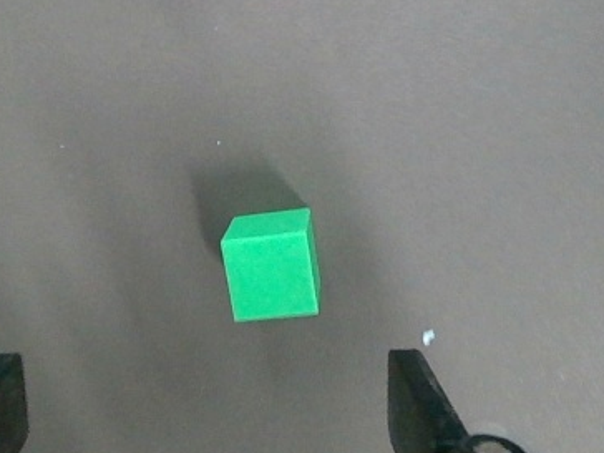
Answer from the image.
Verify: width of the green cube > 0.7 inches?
Yes
